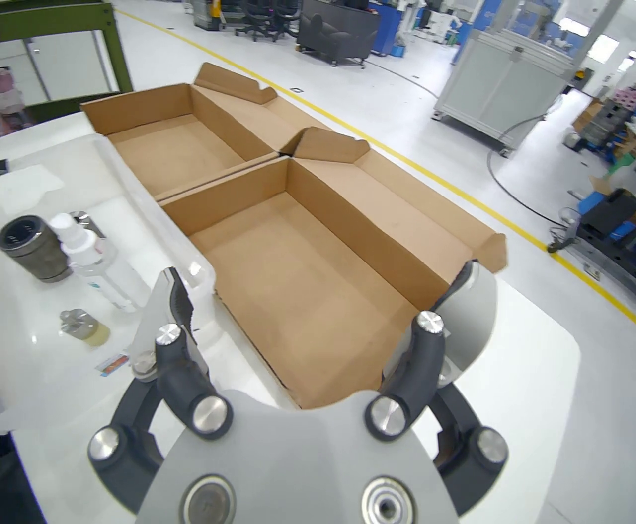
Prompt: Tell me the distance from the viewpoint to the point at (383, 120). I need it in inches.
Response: 89.9in

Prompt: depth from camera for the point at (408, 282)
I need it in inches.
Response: 12.9in

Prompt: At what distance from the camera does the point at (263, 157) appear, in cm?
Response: 37.7cm

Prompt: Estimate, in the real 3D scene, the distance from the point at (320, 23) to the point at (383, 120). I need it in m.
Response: 1.807m

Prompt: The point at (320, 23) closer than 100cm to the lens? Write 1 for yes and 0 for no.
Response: 0

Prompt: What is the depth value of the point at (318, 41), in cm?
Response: 303.6cm

